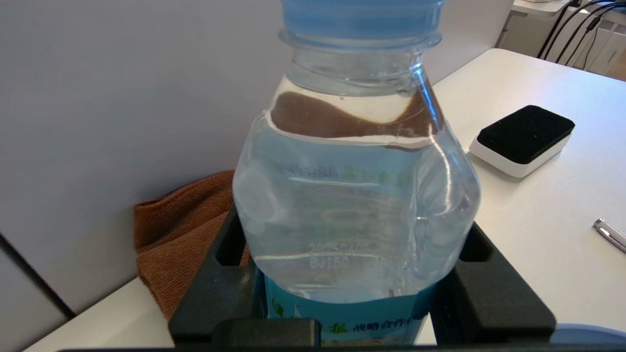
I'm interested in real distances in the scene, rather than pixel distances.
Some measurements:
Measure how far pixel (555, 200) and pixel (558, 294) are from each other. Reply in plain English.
Close to 12.0 centimeters.
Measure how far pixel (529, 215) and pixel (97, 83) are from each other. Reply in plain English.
Close to 35.2 centimeters.
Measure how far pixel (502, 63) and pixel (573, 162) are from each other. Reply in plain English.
Close to 28.6 centimeters.
